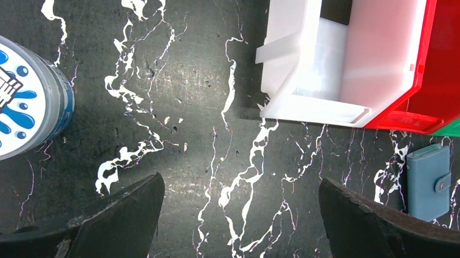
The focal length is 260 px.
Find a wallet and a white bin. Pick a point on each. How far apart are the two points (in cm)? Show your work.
Wallet: at (429, 176), depth ~ 35.9 cm
White bin: at (338, 71), depth ~ 29.2 cm
Gap in the image plane ~ 19.6 cm
Depth gap = 35.9 - 29.2 = 6.7 cm
Distance = sqrt(gap in the image plane**2 + depth gap**2) = sqrt(19.6**2 + 6.7**2) = 20.7 cm
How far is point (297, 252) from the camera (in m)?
0.307
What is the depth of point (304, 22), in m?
0.177
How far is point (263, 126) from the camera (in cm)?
26.4
